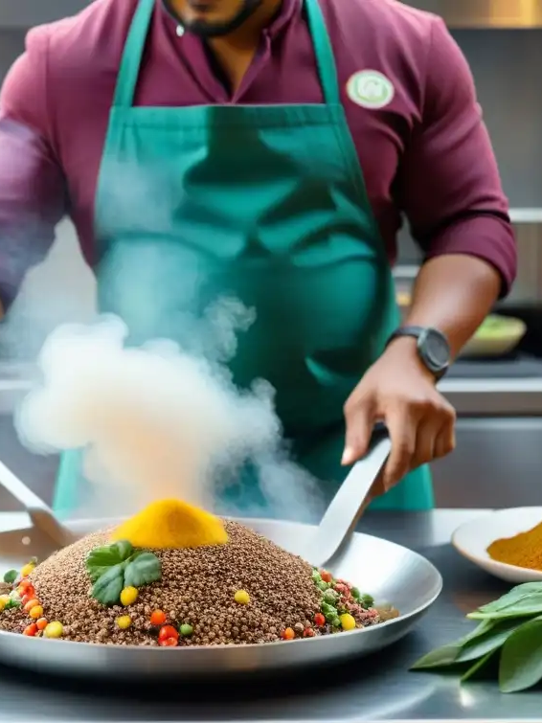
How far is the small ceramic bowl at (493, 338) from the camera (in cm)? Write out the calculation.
Endpoints: (459, 354), (526, 325)
Actual size ≈ 17.7 cm
Apparent size = sqrt((526 - 459)^2 + (354 - 325)^2) = 73 px
Focal length ≈ 1250 px
Distance = focal length * actual size / apparent size = 1250 * 17.7 / 73 = 303.1 cm
